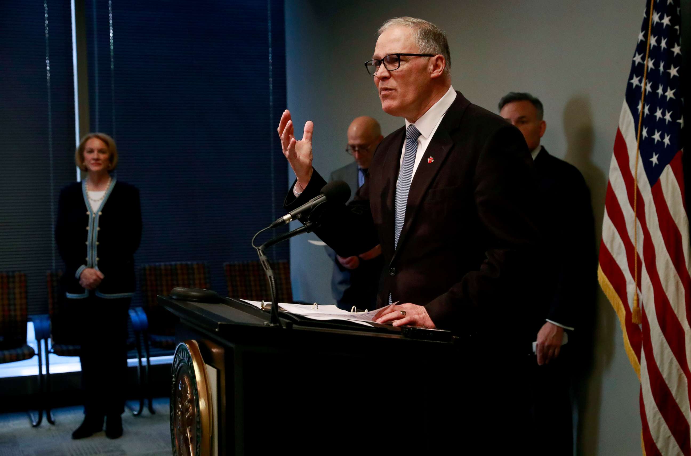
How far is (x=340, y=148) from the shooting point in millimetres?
5566

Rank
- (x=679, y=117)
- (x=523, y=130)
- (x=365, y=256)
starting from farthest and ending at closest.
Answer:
(x=365, y=256) → (x=523, y=130) → (x=679, y=117)

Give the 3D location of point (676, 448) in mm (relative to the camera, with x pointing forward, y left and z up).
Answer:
(2463, -1188, -793)

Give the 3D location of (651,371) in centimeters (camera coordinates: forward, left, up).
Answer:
(251, -112, -52)

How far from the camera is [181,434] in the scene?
1.66m

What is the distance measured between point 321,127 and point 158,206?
157 centimetres

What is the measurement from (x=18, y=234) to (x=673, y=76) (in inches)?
191

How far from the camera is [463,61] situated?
13.5ft

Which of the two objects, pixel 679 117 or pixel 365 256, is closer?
pixel 679 117

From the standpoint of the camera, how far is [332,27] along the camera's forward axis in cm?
566

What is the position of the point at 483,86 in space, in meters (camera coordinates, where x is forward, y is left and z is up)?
(3.94, -0.79, 0.81)

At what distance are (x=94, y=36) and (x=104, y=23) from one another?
0.14m

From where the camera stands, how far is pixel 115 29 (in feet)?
19.1

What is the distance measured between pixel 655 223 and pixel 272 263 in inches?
149

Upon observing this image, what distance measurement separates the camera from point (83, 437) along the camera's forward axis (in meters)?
4.46

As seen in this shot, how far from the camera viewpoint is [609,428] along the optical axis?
316 centimetres

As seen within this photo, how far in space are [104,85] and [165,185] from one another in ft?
3.19

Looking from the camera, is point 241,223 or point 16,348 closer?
point 16,348

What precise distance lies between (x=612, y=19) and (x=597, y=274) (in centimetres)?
115

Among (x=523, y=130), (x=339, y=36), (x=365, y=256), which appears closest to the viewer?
(x=523, y=130)

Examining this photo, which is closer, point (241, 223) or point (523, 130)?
point (523, 130)

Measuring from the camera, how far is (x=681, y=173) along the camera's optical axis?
2496mm

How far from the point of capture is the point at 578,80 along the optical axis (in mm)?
3281
